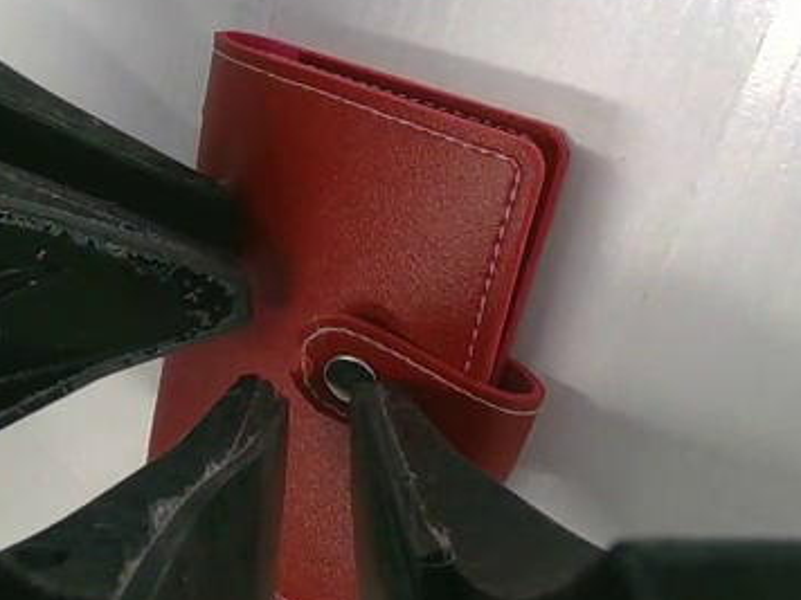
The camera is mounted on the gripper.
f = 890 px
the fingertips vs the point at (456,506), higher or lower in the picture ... higher
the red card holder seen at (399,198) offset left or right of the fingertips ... 0.5 inches right
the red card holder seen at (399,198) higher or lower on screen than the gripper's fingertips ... higher
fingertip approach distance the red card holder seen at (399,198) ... 0.9 inches
